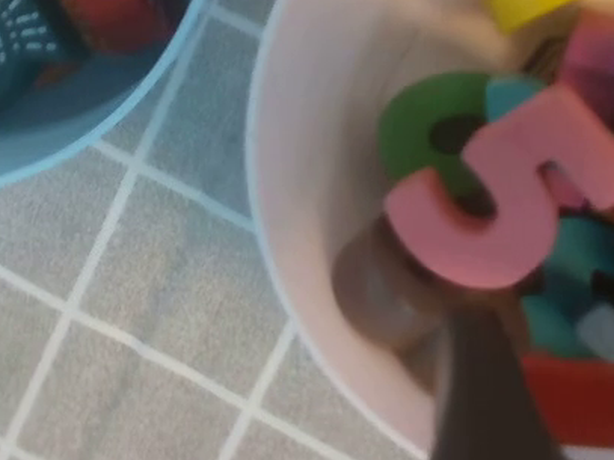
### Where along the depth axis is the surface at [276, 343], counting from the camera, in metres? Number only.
0.211

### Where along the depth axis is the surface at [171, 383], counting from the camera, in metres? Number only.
0.219

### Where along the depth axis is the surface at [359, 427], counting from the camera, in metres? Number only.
0.210

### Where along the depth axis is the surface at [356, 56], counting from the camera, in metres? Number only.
0.176

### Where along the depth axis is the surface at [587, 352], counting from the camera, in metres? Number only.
0.172

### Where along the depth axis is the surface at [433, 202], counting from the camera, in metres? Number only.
0.160

